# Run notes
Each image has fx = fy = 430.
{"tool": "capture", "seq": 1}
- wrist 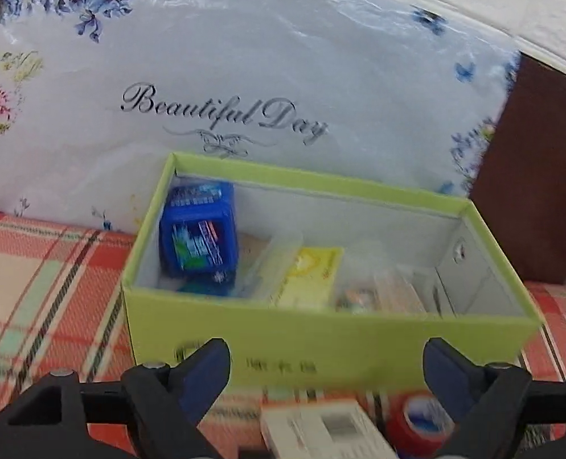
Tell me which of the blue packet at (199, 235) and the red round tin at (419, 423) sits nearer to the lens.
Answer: red round tin
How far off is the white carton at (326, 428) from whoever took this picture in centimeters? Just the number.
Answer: 23.3
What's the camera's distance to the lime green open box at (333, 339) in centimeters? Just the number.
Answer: 24.6
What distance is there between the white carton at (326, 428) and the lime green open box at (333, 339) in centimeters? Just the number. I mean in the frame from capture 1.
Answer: 5.5
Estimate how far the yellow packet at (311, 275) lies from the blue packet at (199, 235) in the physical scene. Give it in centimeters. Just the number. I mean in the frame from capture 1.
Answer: 9.3
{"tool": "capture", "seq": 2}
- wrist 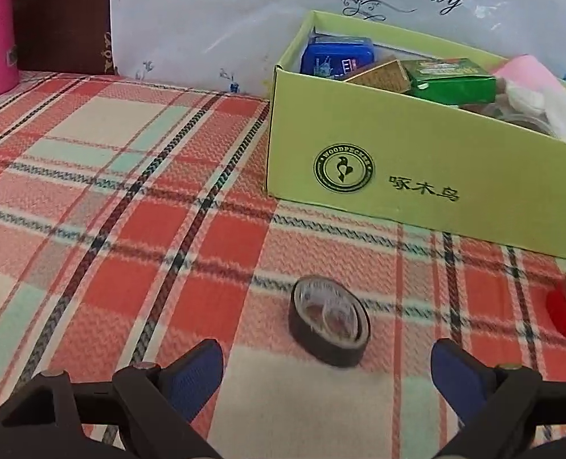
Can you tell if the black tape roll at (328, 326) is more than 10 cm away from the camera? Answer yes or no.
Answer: Yes.
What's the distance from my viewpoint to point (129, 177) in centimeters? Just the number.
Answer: 27.3
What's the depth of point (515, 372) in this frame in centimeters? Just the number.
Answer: 8.9
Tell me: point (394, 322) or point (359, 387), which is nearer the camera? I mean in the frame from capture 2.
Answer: point (359, 387)
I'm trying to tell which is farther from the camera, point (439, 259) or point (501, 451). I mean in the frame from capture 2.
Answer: point (439, 259)
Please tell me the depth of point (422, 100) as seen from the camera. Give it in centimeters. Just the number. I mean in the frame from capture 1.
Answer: 33.3
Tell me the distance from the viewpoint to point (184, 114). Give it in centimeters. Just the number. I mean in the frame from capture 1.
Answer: 33.5
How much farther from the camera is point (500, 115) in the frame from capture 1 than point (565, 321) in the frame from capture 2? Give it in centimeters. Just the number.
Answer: 12.9
